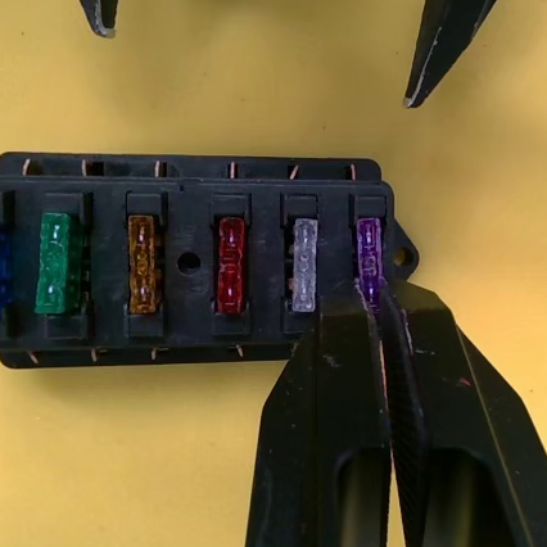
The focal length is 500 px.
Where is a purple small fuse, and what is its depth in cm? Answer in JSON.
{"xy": [369, 227], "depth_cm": 11.4}
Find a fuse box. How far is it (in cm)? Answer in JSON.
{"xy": [94, 260], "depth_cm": 11.1}
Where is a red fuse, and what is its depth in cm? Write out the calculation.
Location: (231, 227)
Edges: (229, 314), (232, 217)
Span in pixels = sqrt((232 - 229)**2 + (314 - 217)**2) = 97 px
Actual span ~ 2.2 cm
Depth = focal length * actual span / span in pixels = 500 * 2.2 / 97 = 11.3 cm
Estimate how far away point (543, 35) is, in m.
0.14
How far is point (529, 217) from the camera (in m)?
0.14
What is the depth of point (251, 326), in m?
0.12
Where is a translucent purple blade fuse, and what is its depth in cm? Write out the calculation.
Location: (306, 227)
Edges: (303, 311), (306, 219)
Span in pixels = sqrt((306 - 303)**2 + (311 - 219)**2) = 92 px
Actual span ~ 2.1 cm
Depth = focal length * actual span / span in pixels = 500 * 2.1 / 92 = 11.4 cm
